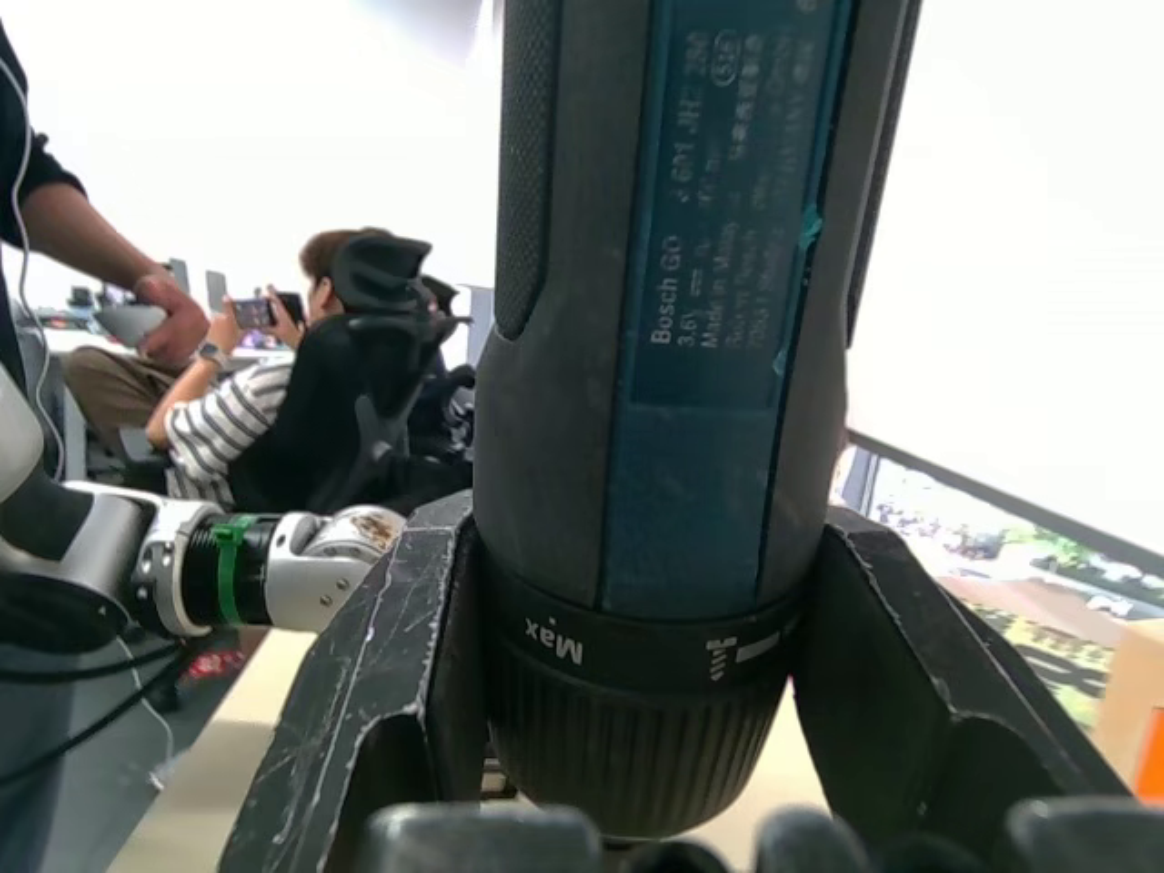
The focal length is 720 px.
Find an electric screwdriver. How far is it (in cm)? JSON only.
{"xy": [661, 381], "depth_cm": 6.2}
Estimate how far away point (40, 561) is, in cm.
31.6
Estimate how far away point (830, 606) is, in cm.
7.6
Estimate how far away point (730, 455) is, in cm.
6.5
